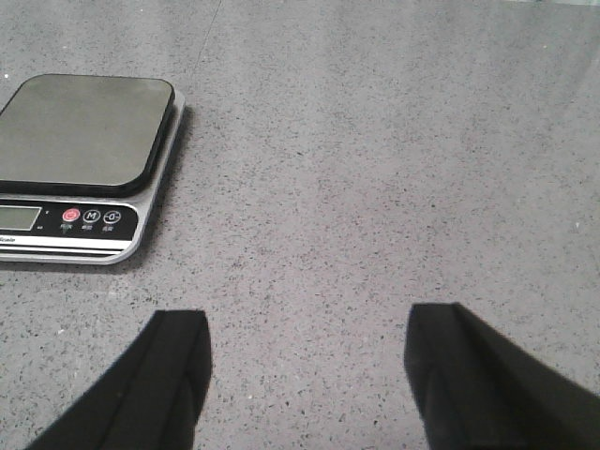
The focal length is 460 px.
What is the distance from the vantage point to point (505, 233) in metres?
0.367

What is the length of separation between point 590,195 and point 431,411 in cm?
38.7

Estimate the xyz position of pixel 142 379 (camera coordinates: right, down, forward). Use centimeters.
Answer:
(-2.7, 2.9, 8.3)

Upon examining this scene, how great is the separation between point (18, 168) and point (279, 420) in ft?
0.858

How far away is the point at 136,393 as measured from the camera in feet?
0.259

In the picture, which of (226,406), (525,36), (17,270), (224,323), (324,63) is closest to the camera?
(226,406)

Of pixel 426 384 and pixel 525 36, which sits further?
pixel 525 36

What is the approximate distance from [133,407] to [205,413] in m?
0.210

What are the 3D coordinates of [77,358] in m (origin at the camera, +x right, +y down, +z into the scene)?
(-0.135, 0.089, 0.286)

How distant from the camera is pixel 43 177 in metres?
0.340

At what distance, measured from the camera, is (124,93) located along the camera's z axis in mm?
413

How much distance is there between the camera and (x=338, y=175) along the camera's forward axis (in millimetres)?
405

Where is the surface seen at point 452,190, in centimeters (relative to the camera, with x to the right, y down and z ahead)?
(13.3, -2.0, 39.8)

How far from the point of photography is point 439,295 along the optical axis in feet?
1.071

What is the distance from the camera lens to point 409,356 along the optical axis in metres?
0.106

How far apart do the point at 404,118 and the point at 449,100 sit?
0.206 ft

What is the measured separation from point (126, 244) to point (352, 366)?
0.564 feet

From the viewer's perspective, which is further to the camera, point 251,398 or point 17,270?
point 17,270

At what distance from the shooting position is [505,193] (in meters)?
0.398

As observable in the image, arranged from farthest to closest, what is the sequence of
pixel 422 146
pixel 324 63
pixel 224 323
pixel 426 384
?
pixel 324 63, pixel 422 146, pixel 224 323, pixel 426 384

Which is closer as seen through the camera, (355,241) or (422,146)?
(355,241)

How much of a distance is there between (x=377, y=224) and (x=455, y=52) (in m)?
0.306

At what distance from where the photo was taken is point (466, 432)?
0.071m
